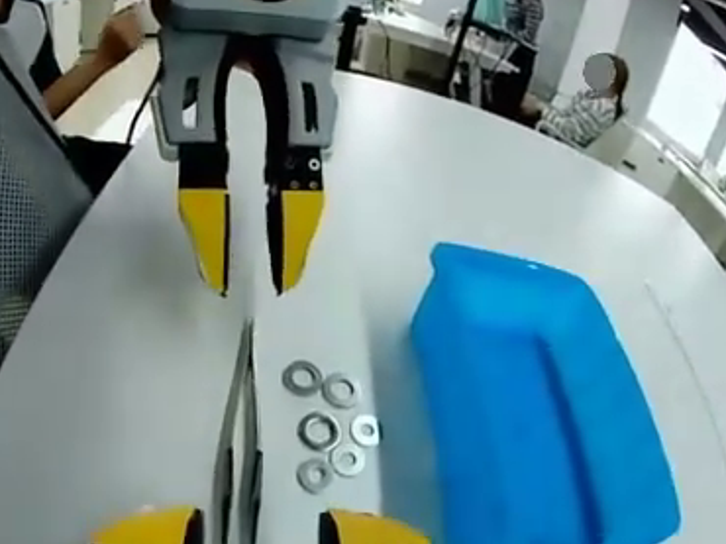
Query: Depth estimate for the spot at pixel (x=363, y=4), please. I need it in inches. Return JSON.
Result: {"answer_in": 27.0}
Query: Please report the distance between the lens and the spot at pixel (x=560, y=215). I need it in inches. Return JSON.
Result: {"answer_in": 18.4}
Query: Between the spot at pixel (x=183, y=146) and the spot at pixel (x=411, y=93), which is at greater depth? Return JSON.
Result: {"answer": "spot at pixel (x=411, y=93)"}
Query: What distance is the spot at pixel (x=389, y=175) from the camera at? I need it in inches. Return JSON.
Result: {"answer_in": 15.4}
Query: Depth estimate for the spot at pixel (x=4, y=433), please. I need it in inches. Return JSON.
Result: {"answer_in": 4.7}
